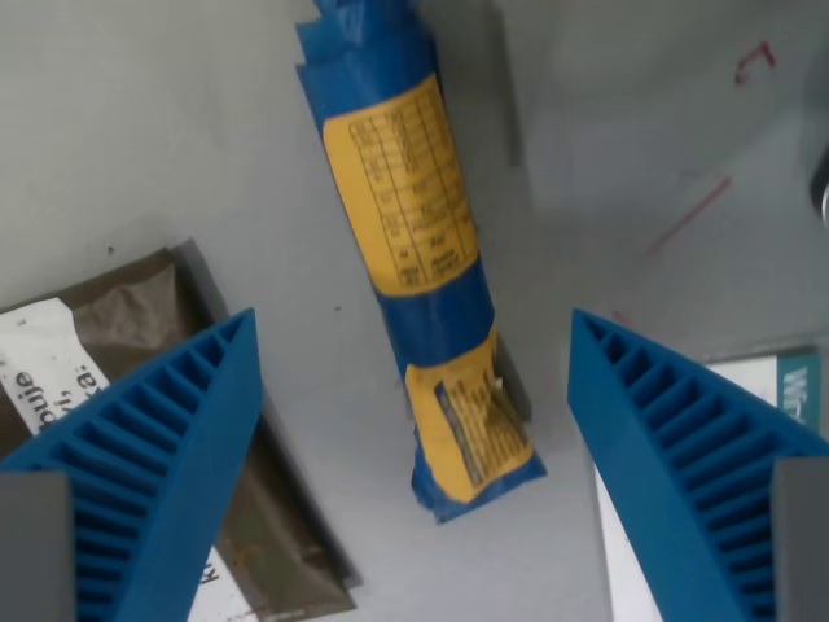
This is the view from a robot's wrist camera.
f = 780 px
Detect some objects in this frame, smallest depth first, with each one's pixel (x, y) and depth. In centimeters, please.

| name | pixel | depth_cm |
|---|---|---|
| blue yellow wrapped package | [368, 79] | 18.4 |
| brown chocolate package | [286, 568] | 27.8 |

